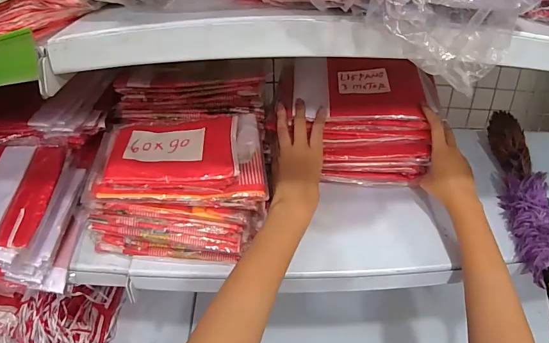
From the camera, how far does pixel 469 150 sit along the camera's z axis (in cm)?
67.7

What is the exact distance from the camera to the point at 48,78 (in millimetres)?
287

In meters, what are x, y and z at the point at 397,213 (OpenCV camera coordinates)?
(0.175, 0.061, 0.541)

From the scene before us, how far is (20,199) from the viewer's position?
44.2 cm

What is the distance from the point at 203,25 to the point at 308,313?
690 millimetres

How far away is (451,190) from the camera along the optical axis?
47.3cm

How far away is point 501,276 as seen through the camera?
1.290ft

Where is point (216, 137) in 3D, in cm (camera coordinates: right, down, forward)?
(-7.1, -4.1, 48.3)

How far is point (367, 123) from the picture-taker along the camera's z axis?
549 millimetres

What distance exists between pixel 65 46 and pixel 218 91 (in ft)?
0.90

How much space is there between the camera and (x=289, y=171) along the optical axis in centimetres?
50.9

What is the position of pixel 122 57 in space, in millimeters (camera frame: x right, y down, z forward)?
(-124, -92, 295)

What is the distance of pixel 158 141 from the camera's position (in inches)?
19.02

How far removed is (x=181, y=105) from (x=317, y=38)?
30.8 cm

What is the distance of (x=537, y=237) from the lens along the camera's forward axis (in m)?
0.44
